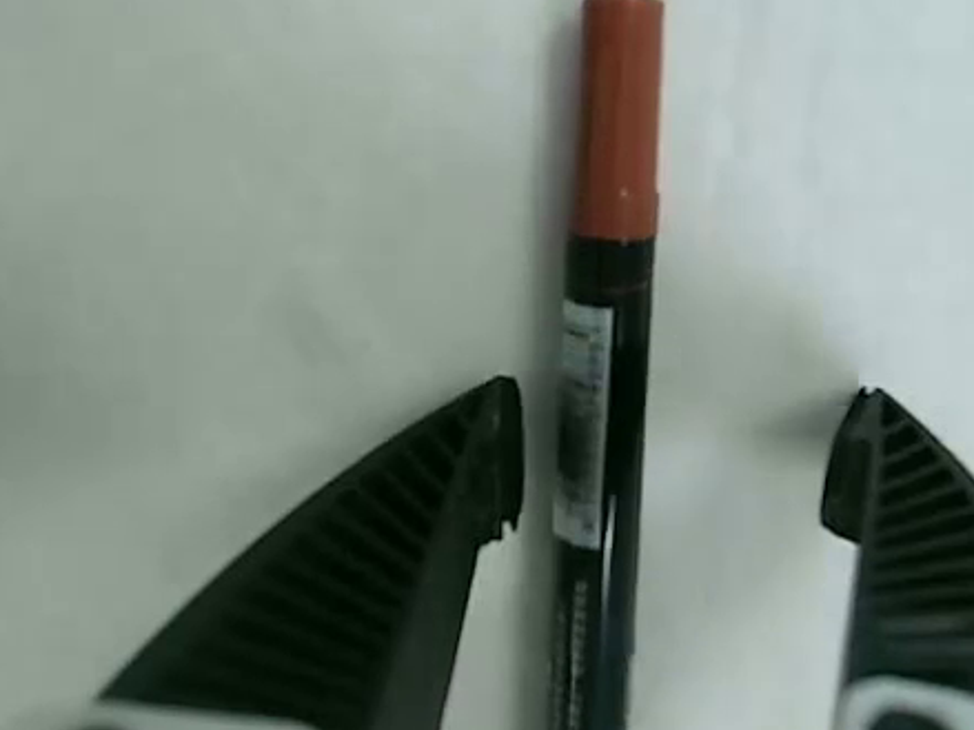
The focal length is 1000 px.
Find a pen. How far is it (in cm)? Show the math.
Position in the image: (615, 189)
Opposite edges: (559, 410), (643, 412)
Span in the image = √((643 − 559)² + (412 − 410)²) = 84 px
True span ≈ 1.2 cm
Depth = focal length × true span / span in the image = 1000 × 1.2 / 84 = 14.3 cm
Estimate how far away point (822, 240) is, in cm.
14.9
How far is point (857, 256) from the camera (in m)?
0.150
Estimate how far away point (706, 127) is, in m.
0.143
